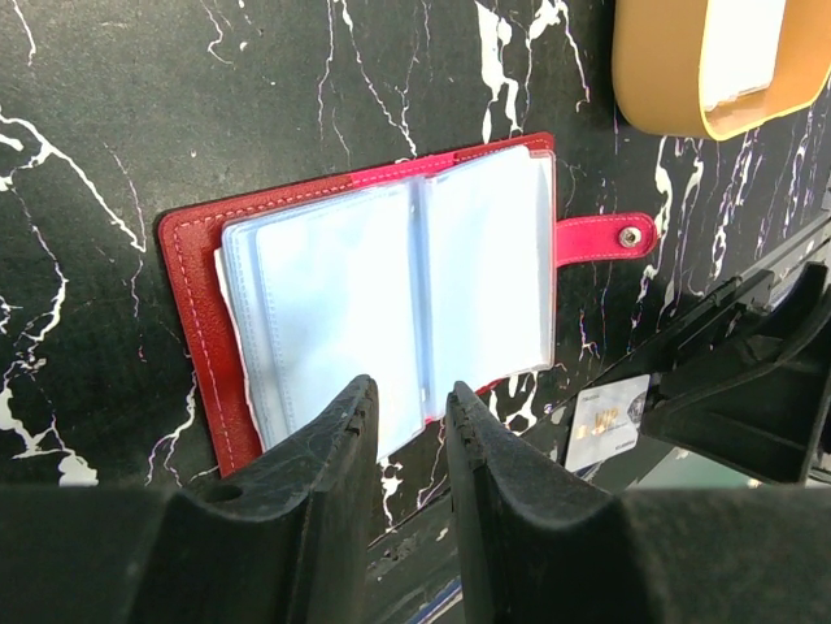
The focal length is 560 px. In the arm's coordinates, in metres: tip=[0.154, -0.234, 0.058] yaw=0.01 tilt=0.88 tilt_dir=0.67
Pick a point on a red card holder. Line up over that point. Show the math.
Red card holder: at (188, 228)
Spot straight below the gripper: (335, 346)
Offset right in the picture ≈ -0.036 m
Offset up in the picture ≈ 0.040 m
Picture right, in the arm's axes = (cos(yaw), sin(yaw)) = (cos(0.01), sin(0.01)) = (1.000, 0.010)
Picture up, in the arm's axes = (-sin(yaw), cos(yaw)) = (-0.010, 1.000)
Move = offset right × picture right + offset up × picture up = -0.036 × (1.000, 0.010) + 0.040 × (-0.010, 1.000) = (-0.036, 0.040) m
Goal = tip + move = (0.154, -0.234) + (-0.036, 0.040) = (0.118, -0.194) m
Distance to move = √((-0.036)² + 0.040²) = 0.054 m
Lined up already (within 0.02 m)? 0.054 ≥ 0.02, so no
